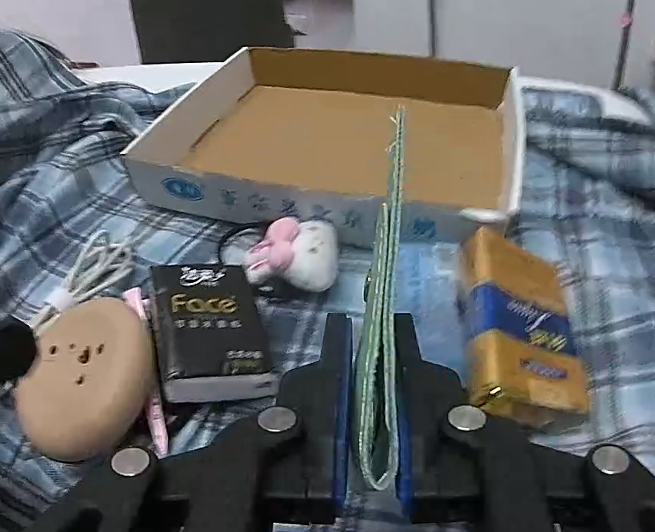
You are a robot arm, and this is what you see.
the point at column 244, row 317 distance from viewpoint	21 cm
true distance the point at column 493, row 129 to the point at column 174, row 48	99 cm
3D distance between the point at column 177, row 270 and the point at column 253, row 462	16 cm
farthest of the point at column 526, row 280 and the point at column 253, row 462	The point at column 526, row 280
